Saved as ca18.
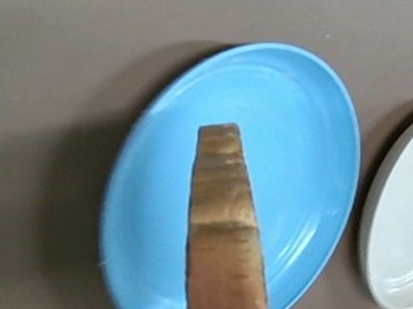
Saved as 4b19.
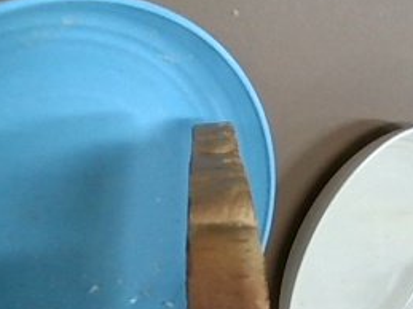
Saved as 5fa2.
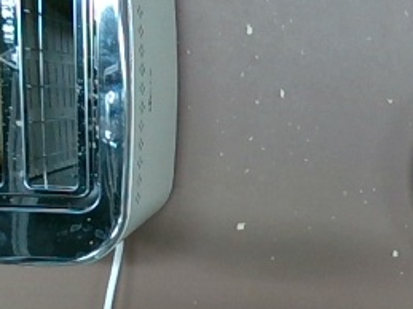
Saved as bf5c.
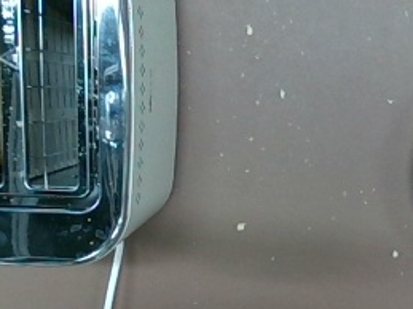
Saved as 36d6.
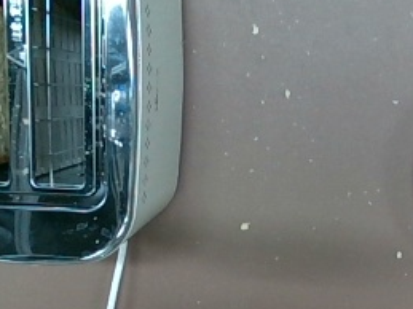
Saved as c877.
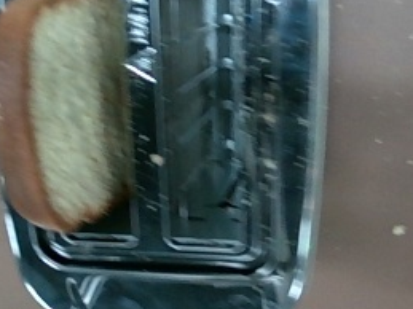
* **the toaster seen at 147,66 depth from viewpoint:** 0.273 meters.
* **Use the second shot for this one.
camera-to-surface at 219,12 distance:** 0.294 meters.
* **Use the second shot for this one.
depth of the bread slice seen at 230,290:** 0.143 meters.
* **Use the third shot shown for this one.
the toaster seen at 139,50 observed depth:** 0.434 meters.
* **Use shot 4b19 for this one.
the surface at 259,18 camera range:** 0.311 meters.
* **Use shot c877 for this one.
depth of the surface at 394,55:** 0.423 meters.
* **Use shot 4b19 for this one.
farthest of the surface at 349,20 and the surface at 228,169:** The surface at 349,20.
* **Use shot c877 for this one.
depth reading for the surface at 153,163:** 0.285 meters.
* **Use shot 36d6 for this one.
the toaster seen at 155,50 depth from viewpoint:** 0.463 meters.
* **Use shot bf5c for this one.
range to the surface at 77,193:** 0.424 meters.
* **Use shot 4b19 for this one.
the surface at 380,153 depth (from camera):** 0.389 meters.
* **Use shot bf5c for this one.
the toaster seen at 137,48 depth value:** 0.428 meters.
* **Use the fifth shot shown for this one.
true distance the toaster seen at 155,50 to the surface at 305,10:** 0.172 meters.
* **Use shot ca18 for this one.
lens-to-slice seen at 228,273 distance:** 0.147 meters.
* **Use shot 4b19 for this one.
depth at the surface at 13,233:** 0.256 meters.
